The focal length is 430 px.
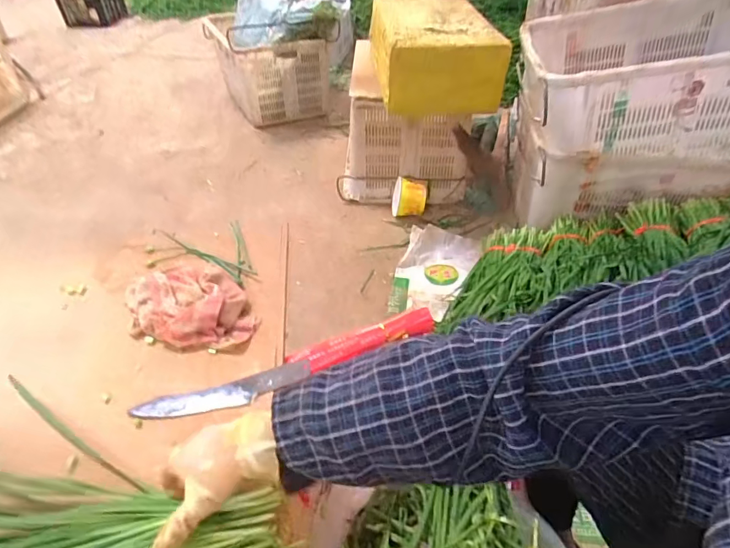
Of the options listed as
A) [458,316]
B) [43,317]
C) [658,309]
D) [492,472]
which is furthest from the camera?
[458,316]

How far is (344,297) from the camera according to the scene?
1204 mm

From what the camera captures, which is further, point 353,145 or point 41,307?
point 353,145

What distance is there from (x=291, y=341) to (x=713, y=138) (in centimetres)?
115.7

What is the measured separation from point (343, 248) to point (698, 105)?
0.987 metres

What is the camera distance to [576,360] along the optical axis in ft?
0.940

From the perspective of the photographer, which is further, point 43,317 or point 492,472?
point 43,317

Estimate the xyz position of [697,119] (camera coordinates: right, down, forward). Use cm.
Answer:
(80.7, -37.3, 102.6)

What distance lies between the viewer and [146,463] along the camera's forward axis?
49.1 centimetres

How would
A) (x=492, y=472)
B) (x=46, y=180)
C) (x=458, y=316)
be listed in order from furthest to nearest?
1. (x=46, y=180)
2. (x=458, y=316)
3. (x=492, y=472)

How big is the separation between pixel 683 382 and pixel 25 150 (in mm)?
2275

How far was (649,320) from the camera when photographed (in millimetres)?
254

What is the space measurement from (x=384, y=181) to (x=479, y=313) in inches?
26.53

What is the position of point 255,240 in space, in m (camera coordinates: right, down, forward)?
(-0.185, -0.057, 0.743)

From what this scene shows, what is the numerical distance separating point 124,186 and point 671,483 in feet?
5.764

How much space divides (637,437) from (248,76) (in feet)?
6.118

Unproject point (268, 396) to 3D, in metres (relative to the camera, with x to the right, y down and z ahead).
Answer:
(-0.119, 0.152, 0.540)

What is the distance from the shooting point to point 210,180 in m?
1.650

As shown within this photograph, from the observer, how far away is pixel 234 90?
6.138ft

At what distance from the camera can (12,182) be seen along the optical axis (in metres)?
1.586

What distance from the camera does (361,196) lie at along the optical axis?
5.181 feet

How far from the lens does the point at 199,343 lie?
1.968ft

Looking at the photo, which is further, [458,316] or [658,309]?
[458,316]
